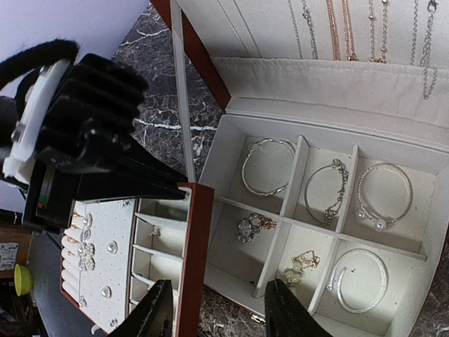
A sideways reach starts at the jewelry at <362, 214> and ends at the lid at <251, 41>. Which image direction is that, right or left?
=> left
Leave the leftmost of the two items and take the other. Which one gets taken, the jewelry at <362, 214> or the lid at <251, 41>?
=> the jewelry
